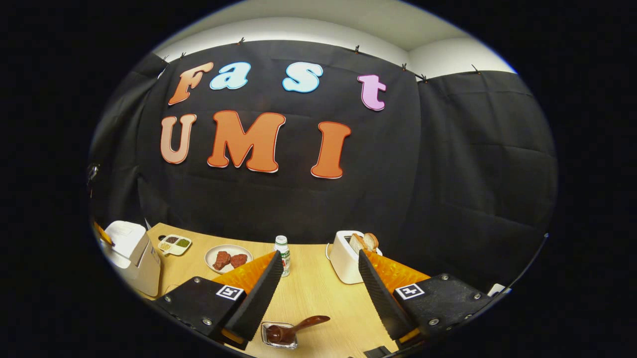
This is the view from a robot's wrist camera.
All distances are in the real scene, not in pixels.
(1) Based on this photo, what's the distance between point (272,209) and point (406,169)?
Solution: Estimated: 83.1 cm.
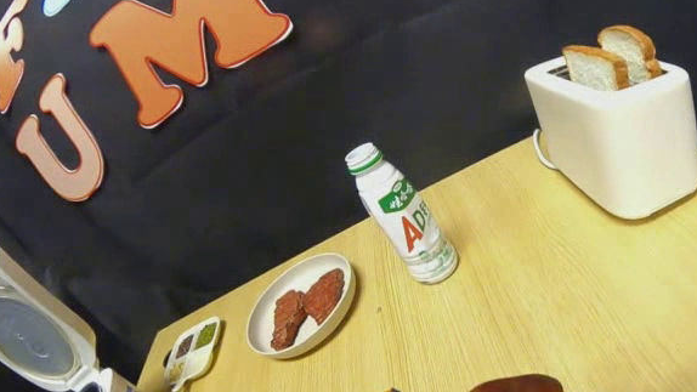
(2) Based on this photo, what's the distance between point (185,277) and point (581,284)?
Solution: Estimated: 93.3 cm.
